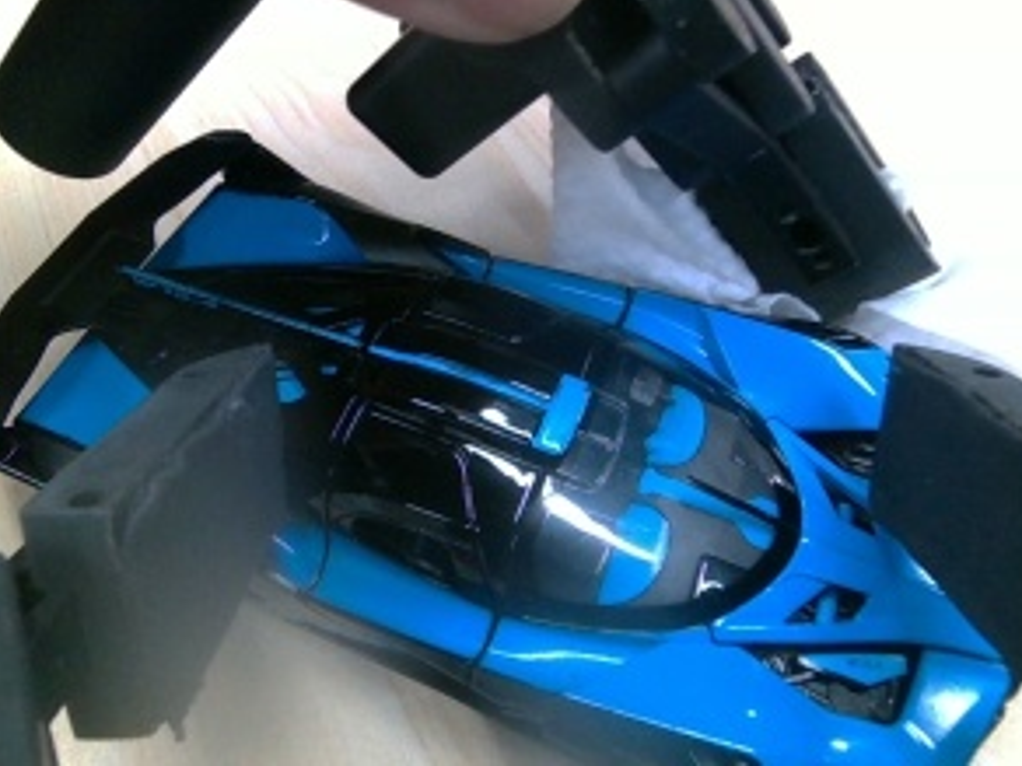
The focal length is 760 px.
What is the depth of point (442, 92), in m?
0.099
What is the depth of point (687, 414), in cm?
10.6
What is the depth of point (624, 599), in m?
0.092
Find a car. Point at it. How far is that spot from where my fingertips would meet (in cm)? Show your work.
Where the fingertips would meet: at (574, 389), depth ≈ 11.2 cm
Car: at (579, 529), depth ≈ 9.4 cm
Ahead = object depth − fingertip depth = 9.4 − 11.2 = -1.8 cm
Right of the fingertips ≈ -0.1 cm
Down from the fingertips ≈ 1.6 cm
Total distance = √(ahead² + right² + down²) = √((-1.8)² + (-0.1)² + 1.6²) = 2.4 cm
